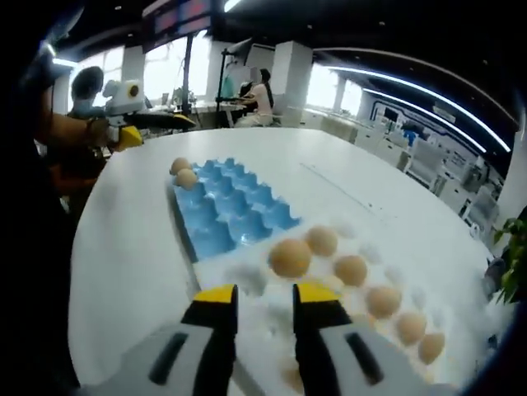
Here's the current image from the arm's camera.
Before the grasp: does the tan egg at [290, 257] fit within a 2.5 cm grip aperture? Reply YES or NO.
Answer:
NO.
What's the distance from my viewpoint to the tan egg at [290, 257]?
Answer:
15.5 cm.
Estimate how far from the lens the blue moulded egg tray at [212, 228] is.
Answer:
20.0 cm.
